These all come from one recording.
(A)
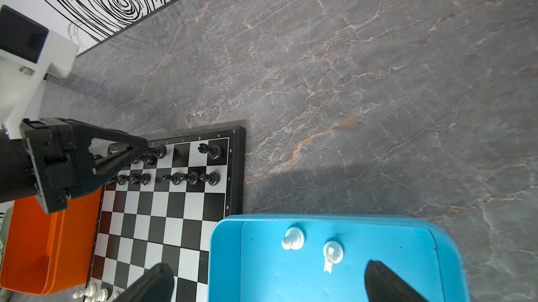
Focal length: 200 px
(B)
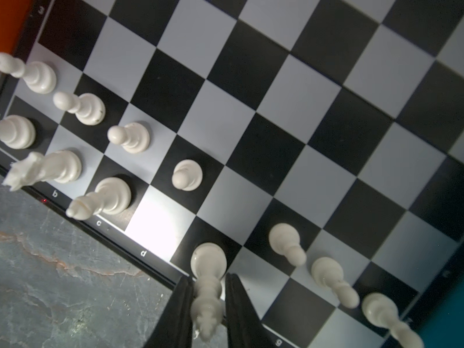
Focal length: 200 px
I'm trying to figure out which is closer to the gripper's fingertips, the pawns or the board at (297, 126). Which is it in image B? pawns
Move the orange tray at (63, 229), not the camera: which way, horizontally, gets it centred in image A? right
